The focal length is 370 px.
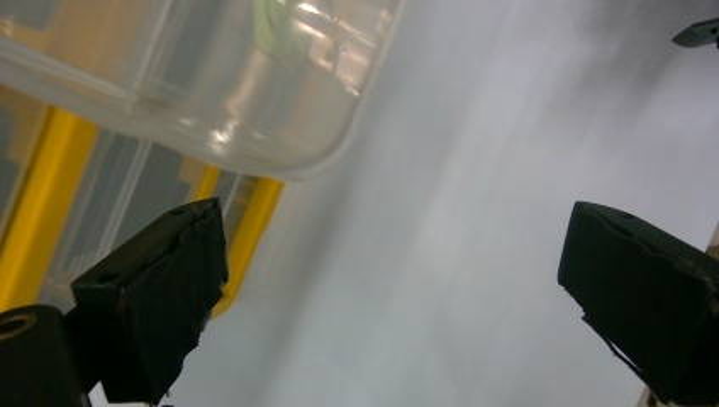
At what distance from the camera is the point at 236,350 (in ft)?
1.099

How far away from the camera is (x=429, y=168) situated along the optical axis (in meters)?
0.318

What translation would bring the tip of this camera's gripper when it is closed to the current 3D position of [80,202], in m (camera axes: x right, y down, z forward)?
(-0.114, -0.007, 0.024)

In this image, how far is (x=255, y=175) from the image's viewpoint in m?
0.292

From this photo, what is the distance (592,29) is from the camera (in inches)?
11.99

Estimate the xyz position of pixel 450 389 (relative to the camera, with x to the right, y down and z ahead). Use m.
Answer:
(0.080, 0.162, 0.317)

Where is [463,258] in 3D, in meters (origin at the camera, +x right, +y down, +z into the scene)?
(0.091, 0.048, 0.316)

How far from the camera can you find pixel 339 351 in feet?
1.070

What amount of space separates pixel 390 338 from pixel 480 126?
200mm

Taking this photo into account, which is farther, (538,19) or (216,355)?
(216,355)

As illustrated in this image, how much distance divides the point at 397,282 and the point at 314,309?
78 millimetres

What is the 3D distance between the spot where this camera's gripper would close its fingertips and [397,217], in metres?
0.210

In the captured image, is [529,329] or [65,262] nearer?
[65,262]

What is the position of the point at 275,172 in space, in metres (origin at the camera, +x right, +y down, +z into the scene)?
(-0.070, -0.026, 0.313)

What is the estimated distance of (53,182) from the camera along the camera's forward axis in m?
0.125

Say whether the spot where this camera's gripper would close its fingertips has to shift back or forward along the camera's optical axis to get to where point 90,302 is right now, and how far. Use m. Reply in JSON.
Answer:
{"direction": "back", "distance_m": 0.055}

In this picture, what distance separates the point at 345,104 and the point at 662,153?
266 mm

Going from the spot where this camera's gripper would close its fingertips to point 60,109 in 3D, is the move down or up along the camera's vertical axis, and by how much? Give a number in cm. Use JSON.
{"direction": "up", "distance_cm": 3.8}

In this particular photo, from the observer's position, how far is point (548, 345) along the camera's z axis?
30.9 centimetres

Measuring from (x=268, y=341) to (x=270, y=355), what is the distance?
12 mm

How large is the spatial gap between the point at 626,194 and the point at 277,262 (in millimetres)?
303

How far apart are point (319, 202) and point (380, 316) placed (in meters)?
0.114

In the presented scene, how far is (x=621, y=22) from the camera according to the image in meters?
0.302

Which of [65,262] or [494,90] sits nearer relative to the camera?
[65,262]

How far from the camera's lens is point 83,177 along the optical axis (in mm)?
134
